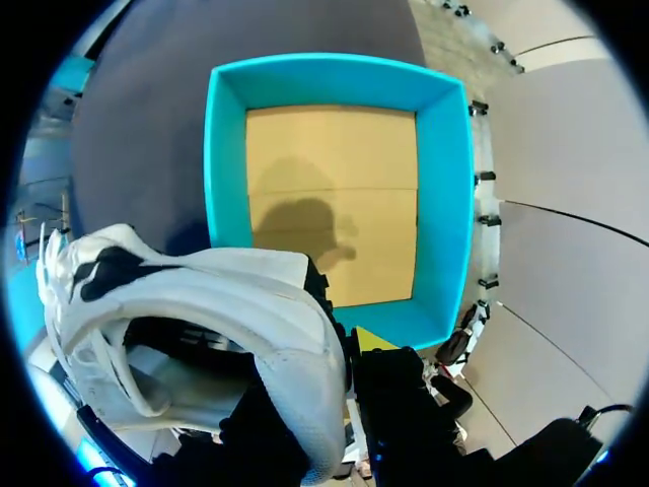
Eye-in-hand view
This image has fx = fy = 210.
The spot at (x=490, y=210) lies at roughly 1225 millimetres from the camera.
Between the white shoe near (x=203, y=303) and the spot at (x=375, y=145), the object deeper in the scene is the spot at (x=375, y=145).
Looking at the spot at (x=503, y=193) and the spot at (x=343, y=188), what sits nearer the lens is the spot at (x=343, y=188).
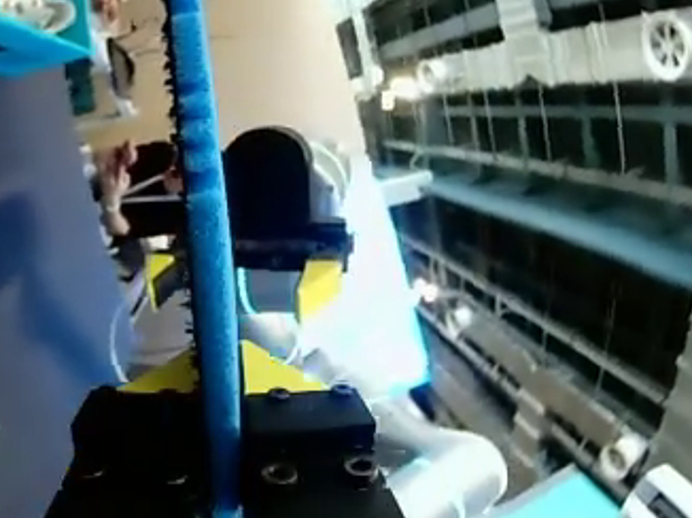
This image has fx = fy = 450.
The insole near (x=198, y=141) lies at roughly 71 millimetres from the camera.
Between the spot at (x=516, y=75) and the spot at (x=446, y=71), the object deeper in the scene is the spot at (x=446, y=71).
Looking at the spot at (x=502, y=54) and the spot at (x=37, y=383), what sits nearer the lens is the spot at (x=37, y=383).
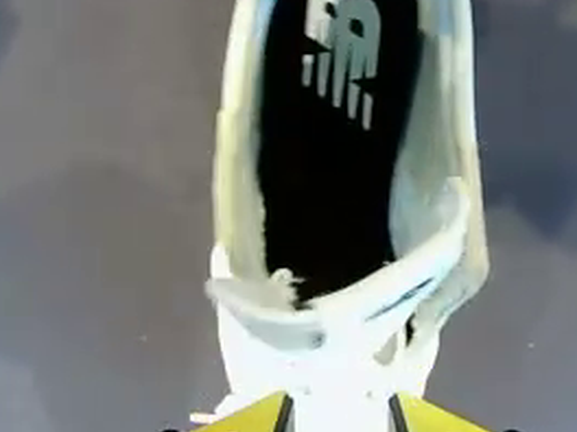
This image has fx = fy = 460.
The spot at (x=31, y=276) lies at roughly 259 millimetres from the camera.
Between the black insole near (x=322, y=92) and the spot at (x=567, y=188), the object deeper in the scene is the spot at (x=567, y=188).
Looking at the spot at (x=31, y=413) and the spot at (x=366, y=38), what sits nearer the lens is the spot at (x=366, y=38).
